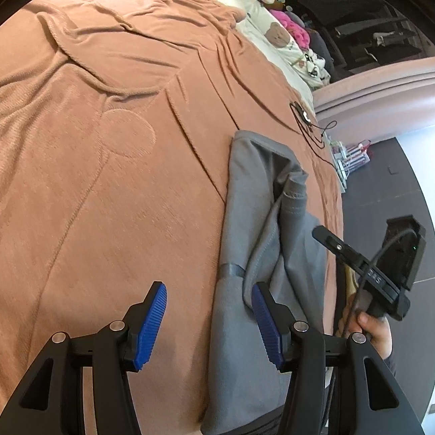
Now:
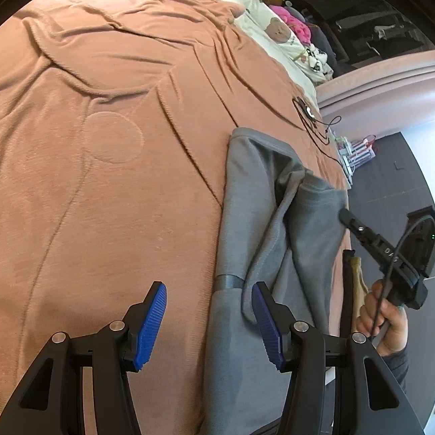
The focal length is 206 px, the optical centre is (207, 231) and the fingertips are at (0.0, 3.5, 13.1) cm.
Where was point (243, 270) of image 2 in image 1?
[244, 260]
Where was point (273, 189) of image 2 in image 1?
[272, 188]
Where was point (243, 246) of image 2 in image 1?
[244, 238]
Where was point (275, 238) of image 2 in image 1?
[271, 233]
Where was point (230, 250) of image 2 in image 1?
[233, 242]
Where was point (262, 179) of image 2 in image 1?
[262, 178]
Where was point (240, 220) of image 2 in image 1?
[242, 215]
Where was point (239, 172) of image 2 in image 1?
[241, 171]
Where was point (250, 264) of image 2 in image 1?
[250, 255]
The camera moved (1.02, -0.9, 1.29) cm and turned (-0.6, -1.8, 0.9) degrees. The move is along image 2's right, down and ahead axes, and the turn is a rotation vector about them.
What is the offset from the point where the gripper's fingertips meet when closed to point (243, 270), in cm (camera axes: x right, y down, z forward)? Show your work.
In image 1: (244, 260)
Lens distortion: small
With the camera's turn undone = (244, 260) rotated by (0.6, 1.8, -0.9) degrees = (251, 257)
Shift in y = 257 - 270 = -13 px
Pixels from centre = 257 - 231 = 26 px
Depth = (focal length * move down - pixels from centre * move ahead) / shift = (206 * (-0.9) - 26 * 1.29) / (-13) = (-185.4 - 33.54) / (-13) = -218.94 / (-13) = 16.8 cm
Right of the camera = (x - centre x) * depth / focal length = (243 - 207) * 16.8 / 206 = 2.9 cm
Down from the camera = (y - centre y) * depth / focal length = (270 - 231) * 16.8 / 206 = 3.2 cm
From the fingertips = (right, down, depth) - fingertips = (2.9, 3.2, 16.8) - (0.0, 3.5, 13.1) = (2.9, -0.3, 3.7) cm
Between the fingers? no
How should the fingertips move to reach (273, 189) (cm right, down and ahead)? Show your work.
In image 1: (272, 188)
Lens distortion: small
With the camera's turn undone = (272, 188) rotated by (0.6, 1.8, -0.9) degrees = (279, 184)
Shift in x = 279 - 273 = 6 px, too small to triangulate
Depth by eye: about 23.6 cm
Right of the camera: about 8.1 cm
Down from the camera: about -5.0 cm
From the fingertips = (right, down, depth) - fingertips = (8.1, -5.0, 23.6) - (0.0, 3.5, 13.1) = (8.1, -8.5, 10.5) cm
Between the fingers? no
